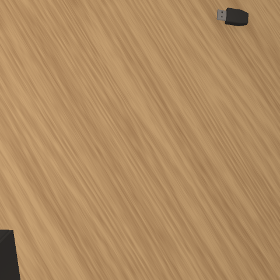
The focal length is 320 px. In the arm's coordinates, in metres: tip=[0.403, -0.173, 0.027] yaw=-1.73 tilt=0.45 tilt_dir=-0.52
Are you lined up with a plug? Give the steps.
Plug: pixel (233, 17)
Going straight down, the gripper lands at: (139, 225)
Error right in the image ≈ 0.067 m
Error up in the image ≈ 0.155 m
Image right, in the arm's axes = (cos(yaw), sin(yaw)) = (cos(-1.73), sin(-1.73)) = (-0.159, -0.987)
Image up, in the arm's axes = (-sin(yaw), cos(yaw)) = (0.987, -0.159)
Move = error right × image right + error up × image up = 0.067 × (-0.159, -0.987) + 0.155 × (0.987, -0.159) = (0.142, -0.091) m
Goal = tip + move = (0.403, -0.173) + (0.142, -0.091) = (0.545, -0.264) m
Distance to move = √(0.142² + (-0.091)²) = 0.169 m
Lined up (within 0.02 m)? 0.169 ≥ 0.02, so no
